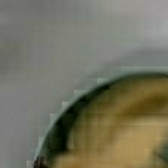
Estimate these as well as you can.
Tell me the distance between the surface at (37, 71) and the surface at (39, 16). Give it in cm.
3 cm

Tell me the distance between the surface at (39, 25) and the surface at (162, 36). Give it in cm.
8 cm

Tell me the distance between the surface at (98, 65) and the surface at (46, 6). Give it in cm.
5 cm

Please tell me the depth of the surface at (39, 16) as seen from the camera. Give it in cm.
28 cm

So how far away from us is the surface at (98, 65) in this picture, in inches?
11 in

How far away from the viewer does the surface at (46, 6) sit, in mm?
278 mm

